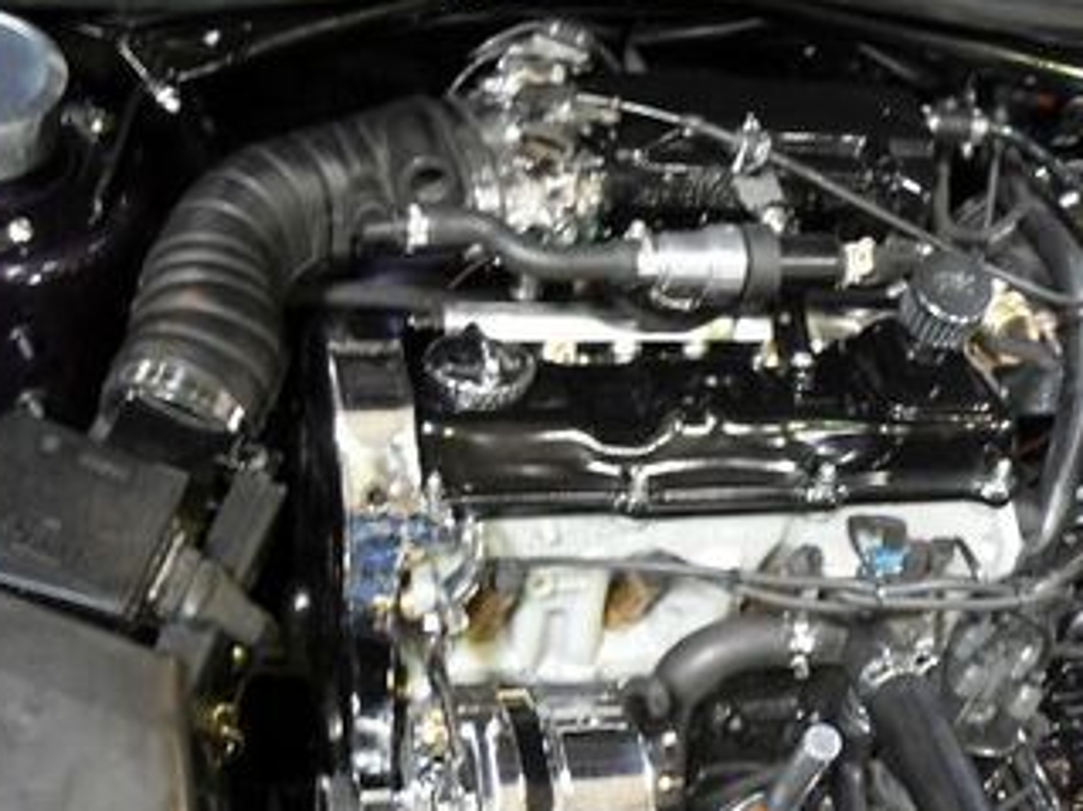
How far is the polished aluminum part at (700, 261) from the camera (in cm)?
108.0
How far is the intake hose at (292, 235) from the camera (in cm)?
99.0
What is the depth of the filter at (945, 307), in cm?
112.5
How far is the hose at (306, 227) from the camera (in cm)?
99.0
